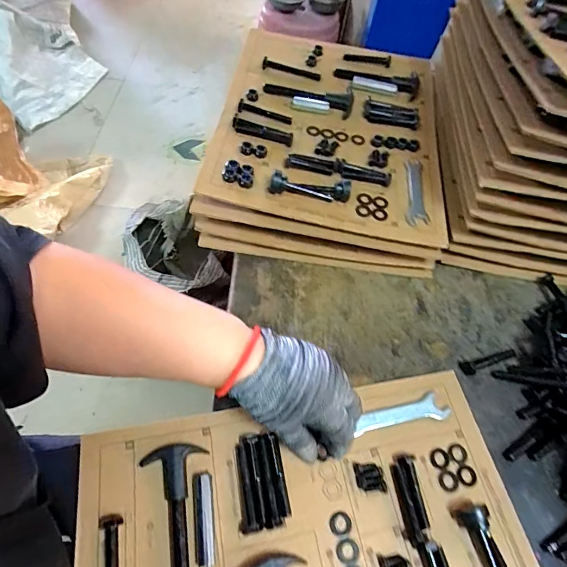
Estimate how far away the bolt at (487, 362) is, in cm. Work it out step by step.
Edge pixels: (460, 370), (516, 355)
Physical size across the line of sight ≈ 6.6 cm
Size in the image = √((516 − 460)² + (370 − 355)²) = 58 px
Focal length ≈ 390 px
Depth = focal length × physical size ÷ size in the image = 390 × 6.6 ÷ 58 = 44.4 cm
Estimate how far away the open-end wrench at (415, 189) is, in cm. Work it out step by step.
Edge pixels: (407, 160), (416, 225)
Physical size across the line of sight ≈ 8.3 cm
Size in the image = √((416 − 407)² + (225 − 160)²) = 66 px
Depth = focal length × physical size ÷ size in the image = 390 × 8.3 ÷ 66 = 49.0 cm
